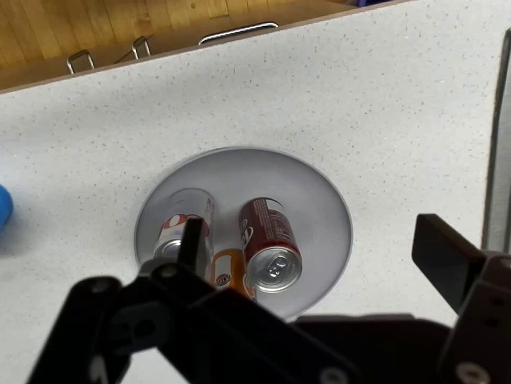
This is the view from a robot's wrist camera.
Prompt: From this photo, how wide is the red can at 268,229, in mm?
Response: 52 mm

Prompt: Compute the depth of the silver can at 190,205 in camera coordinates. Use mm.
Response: 409 mm

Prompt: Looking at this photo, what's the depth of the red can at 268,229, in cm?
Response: 38.8 cm

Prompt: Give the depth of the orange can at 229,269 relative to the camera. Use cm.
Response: 45.0 cm

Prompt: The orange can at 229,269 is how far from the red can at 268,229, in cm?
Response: 9.1 cm

